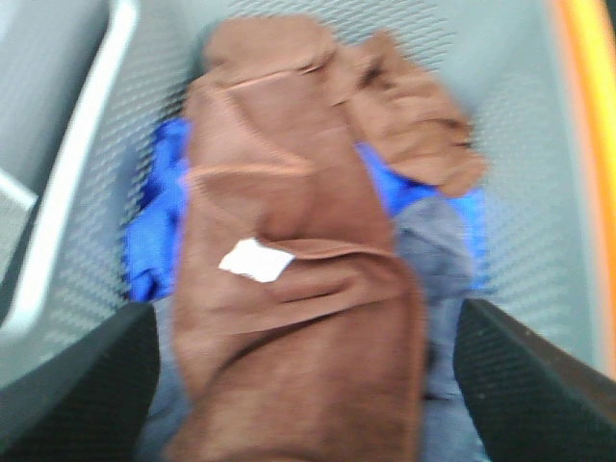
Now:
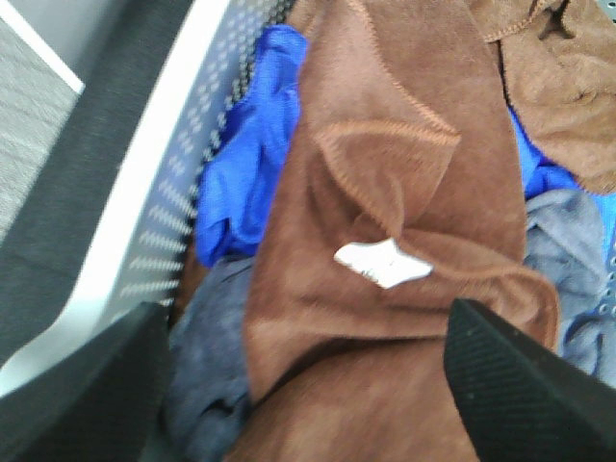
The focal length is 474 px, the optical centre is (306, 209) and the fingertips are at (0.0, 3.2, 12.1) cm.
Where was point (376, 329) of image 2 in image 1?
[275, 321]
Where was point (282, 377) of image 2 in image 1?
[212, 379]
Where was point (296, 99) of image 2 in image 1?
[189, 165]
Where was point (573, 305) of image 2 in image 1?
[452, 284]
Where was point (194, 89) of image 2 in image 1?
[90, 162]
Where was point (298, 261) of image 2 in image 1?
[206, 282]
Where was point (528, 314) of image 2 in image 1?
[393, 287]
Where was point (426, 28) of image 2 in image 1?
[284, 102]
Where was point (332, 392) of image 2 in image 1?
[246, 377]
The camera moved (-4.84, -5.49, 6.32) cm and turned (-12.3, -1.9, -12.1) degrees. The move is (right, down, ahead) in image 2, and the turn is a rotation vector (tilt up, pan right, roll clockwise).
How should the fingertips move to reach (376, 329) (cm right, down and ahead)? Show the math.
Same point in image 1: (275, 321)
Lens distortion: small
Without the rotation = (275, 321) rotated by (12.3, 1.9, 12.1) degrees = (280, 211)
Disparity in y = 211 − 329 = -118 px
Pixels from centre = 211 − 209 = 2 px
Depth = (focal length × move down − pixels from centre × move ahead) ÷ disparity = (474 × (-5.49) − 2 × 6.32) ÷ (-118) = (-2602.26 − 12.64) ÷ (-118) = -2614.9 ÷ (-118) = 22.2 cm
Right of the camera = (x − centre x) × depth ÷ focal length = (376 − 306) × 22.2 ÷ 474 = 3.3 cm
Down from the camera = (y − centre y) × depth ÷ focal length = (329 − 209) × 22.2 ÷ 474 = 5.6 cm
Offset = (right, down, depth) − fingertips = (3.3, 5.6, 22.2) − (0.0, 3.2, 12.1) = (3.3, 2.4, 10.1) cm
Would closing now pinch that exact spot? no
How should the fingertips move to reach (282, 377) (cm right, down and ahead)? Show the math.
Same point in image 1: (212, 379)
Lens distortion: small
Without the rotation = (212, 379) rotated by (12.3, 1.9, 12.1) degrees = (211, 251)
Disparity in y = 251 − 377 = -126 px
Pixels from centre = 251 − 209 = 42 px
Depth = (focal length × move down − pixels from centre × move ahead) ÷ disparity = (474 × (-5.49) − 42 × 6.32) ÷ (-126) = (-2602.26 − 265.44) ÷ (-126) = -2867.7 ÷ (-126) = 22.8 cm
Right of the camera = (x − centre x) × depth ÷ focal length = (282 − 306) × 22.8 ÷ 474 = -1.2 cm
Down from the camera = (y − centre y) × depth ÷ focal length = (377 − 209) × 22.8 ÷ 474 = 8.1 cm
Offset = (right, down, depth) − fingertips = (-1.2, 8.1, 22.8) − (0.0, 3.2, 12.1) = (-1.2, 4.9, 10.7) cm
Would closing now pinch that exact spot? no
